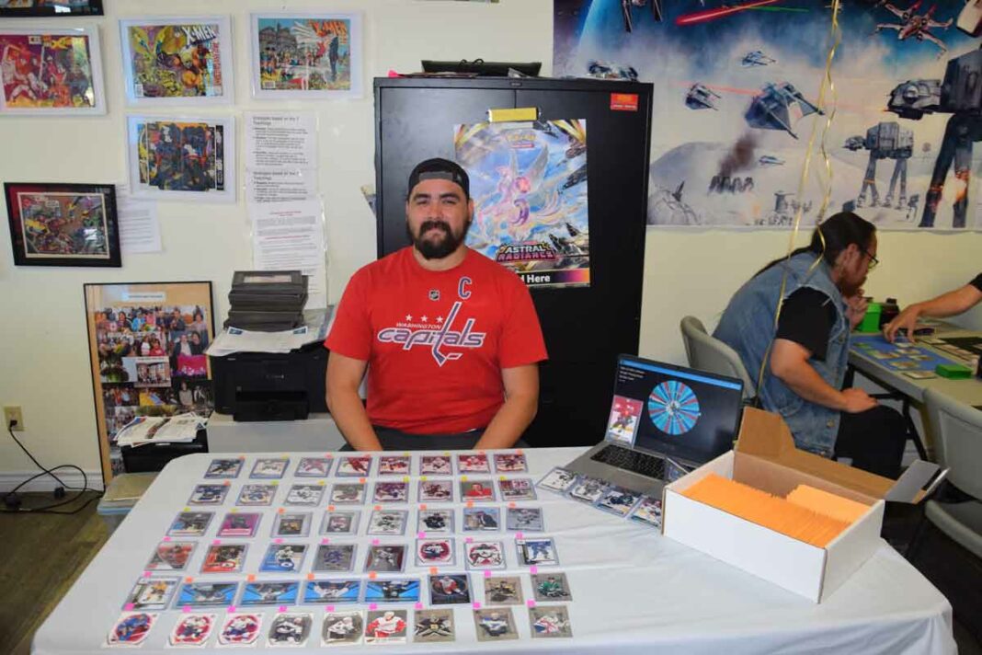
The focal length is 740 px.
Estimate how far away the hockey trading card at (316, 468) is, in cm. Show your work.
Edge pixels: (296, 466), (330, 467)
Physical size ~ 7.7 cm
Size in the image = sqrt((330 - 296)**2 + (467 - 466)**2) = 34 px
Distance from the camera = focal length * physical size / size in the image = 740 * 7.7 / 34 = 167.6 cm
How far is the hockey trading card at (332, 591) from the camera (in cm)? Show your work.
Edge pixels: (304, 591), (359, 591)
Physical size ~ 9.3 cm
Size in the image = 359 - 304 = 55 px
Distance from the camera = focal length * physical size / size in the image = 740 * 9.3 / 55 = 125.1 cm
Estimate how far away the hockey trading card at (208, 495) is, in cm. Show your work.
Edge pixels: (191, 494), (227, 494)
Physical size ~ 7.6 cm
Size in the image = 227 - 191 = 36 px
Distance from the camera = focal length * physical size / size in the image = 740 * 7.6 / 36 = 156.2 cm
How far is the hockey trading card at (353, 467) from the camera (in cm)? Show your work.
Edge pixels: (337, 466), (370, 466)
Physical size ~ 7.7 cm
Size in the image = 370 - 337 = 33 px
Distance from the camera = focal length * physical size / size in the image = 740 * 7.7 / 33 = 172.7 cm
